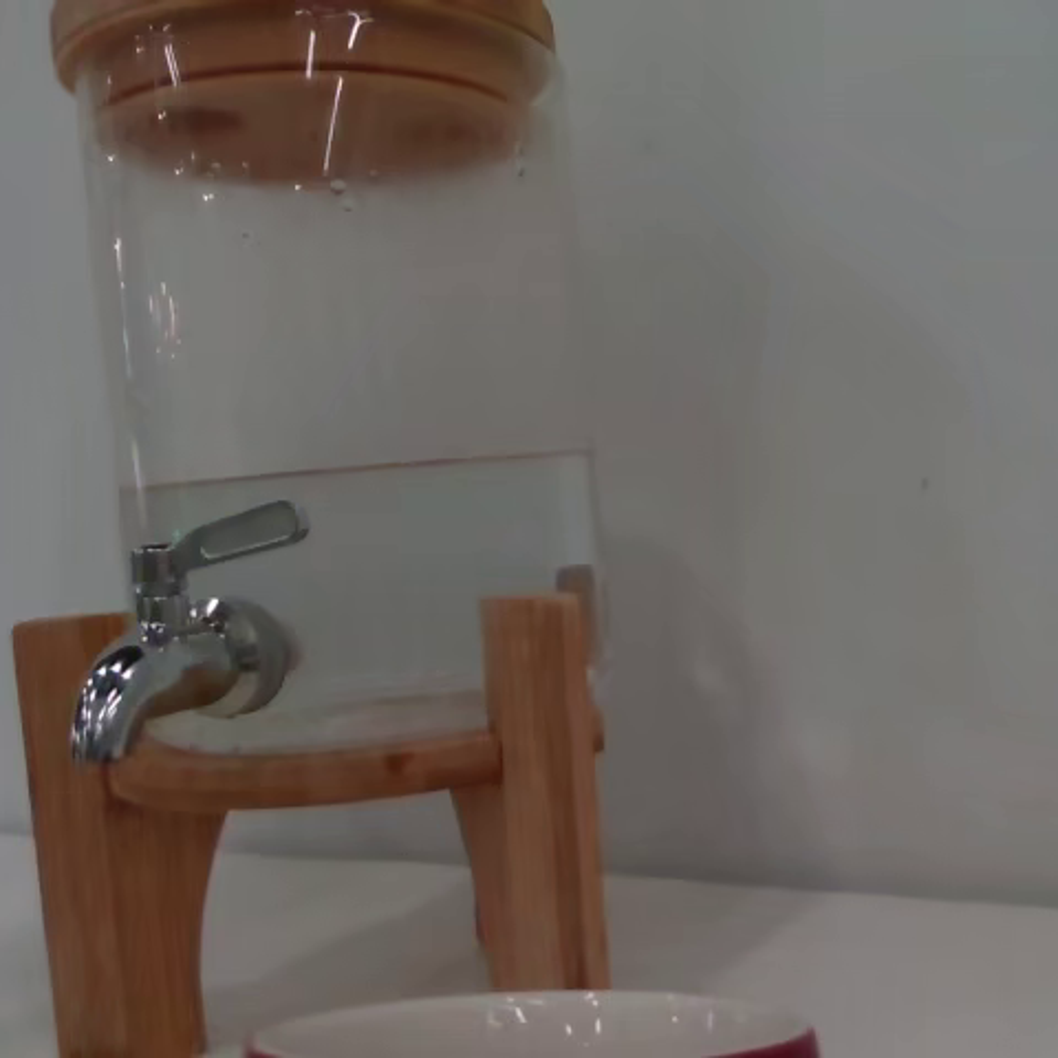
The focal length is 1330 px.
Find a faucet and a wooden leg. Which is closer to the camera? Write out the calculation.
Faucet: at (214, 655), depth ≈ 35.8 cm
Wooden leg: at (122, 869), depth ≈ 41.4 cm
Compare the depths: 35.8 < 41.4
Closer: faucet
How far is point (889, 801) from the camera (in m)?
0.54
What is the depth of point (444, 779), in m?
0.37
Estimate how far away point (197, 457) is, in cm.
37.9
